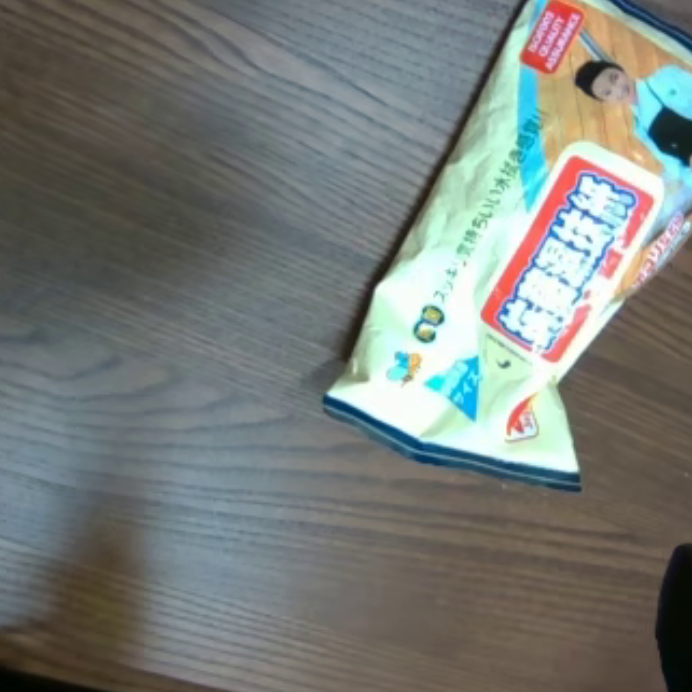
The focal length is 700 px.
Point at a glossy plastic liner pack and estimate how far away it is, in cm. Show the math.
Pixel: (615, 139)
Edges: (438, 465), (677, 30)
Apparent size = √((677 − 438)² + (465 − 30)²) = 496 px
Real size ≈ 22.8 cm
Depth = focal length × real size / apparent size = 700 × 22.8 / 496 = 32.2 cm
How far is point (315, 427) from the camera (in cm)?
36.8
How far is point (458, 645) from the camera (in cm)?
43.2
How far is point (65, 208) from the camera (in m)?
0.316
